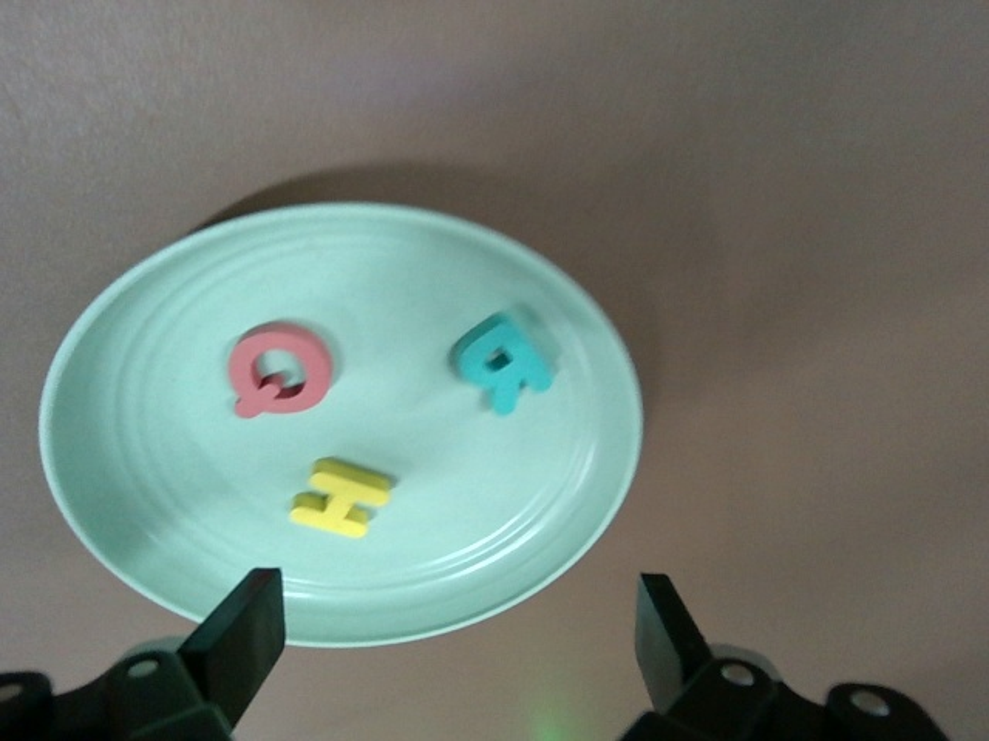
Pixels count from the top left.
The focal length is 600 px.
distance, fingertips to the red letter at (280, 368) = 10.0 cm.
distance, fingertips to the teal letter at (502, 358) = 8.5 cm.
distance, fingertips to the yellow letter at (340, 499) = 9.0 cm.
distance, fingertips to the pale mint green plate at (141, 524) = 13.6 cm.
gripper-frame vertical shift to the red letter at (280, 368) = Up: 6.2 cm.
